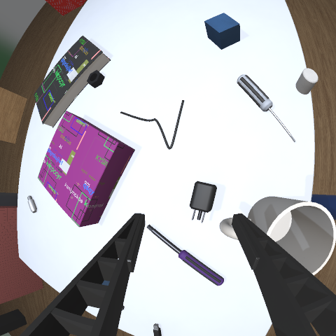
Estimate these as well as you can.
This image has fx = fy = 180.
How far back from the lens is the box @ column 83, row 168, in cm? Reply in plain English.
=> The box @ column 83, row 168 is at a depth of 26 centimeters.
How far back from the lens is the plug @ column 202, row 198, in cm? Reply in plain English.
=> The plug @ column 202, row 198 is at a depth of 21 centimeters.
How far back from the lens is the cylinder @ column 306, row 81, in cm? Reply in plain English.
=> The cylinder @ column 306, row 81 is at a depth of 18 centimeters.
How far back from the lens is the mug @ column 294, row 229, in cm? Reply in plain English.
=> The mug @ column 294, row 229 is at a depth of 18 centimeters.
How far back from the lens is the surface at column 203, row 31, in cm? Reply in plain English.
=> The surface at column 203, row 31 is at a depth of 27 centimeters.
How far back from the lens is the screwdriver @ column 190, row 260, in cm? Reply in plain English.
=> The screwdriver @ column 190, row 260 is at a depth of 23 centimeters.
